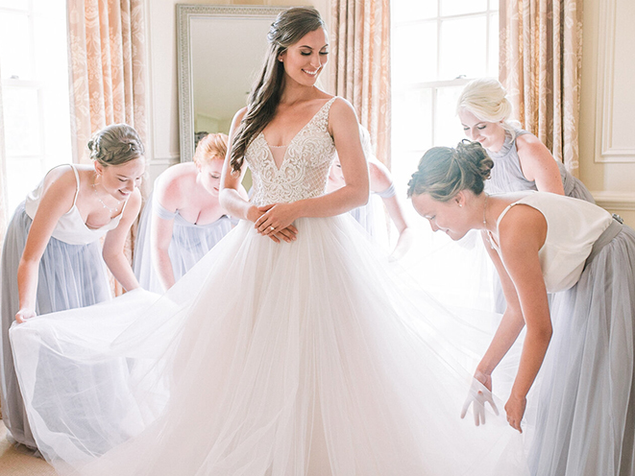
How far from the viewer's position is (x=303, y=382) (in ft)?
5.96

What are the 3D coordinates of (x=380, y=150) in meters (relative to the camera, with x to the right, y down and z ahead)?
(0.41, -0.56, 4.02)

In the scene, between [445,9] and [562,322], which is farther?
[445,9]

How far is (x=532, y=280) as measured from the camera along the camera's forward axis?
63.5 inches

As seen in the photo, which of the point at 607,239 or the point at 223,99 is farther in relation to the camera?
the point at 223,99

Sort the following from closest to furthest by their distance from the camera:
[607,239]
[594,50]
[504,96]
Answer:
[607,239] < [504,96] < [594,50]

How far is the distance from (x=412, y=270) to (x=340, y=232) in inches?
37.2

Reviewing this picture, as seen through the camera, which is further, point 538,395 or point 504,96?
point 504,96

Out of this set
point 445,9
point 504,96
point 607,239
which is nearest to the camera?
point 607,239

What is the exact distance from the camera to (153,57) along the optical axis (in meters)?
3.98

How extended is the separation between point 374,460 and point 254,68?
305 cm

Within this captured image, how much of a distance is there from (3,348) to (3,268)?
362mm

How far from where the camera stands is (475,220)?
1.76 metres

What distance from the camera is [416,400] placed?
6.08ft

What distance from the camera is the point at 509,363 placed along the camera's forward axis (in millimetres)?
2104

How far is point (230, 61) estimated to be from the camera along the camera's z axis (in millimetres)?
4163

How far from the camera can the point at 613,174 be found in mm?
3358

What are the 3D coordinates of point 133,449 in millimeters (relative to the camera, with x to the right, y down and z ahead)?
(-602, 691, 2028)

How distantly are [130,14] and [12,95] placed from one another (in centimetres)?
83

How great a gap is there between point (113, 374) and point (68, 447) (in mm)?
296

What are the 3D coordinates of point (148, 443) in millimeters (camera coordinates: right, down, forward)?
(-537, 654, 1974)

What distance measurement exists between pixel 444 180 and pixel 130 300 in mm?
1484

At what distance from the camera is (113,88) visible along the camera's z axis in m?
3.63
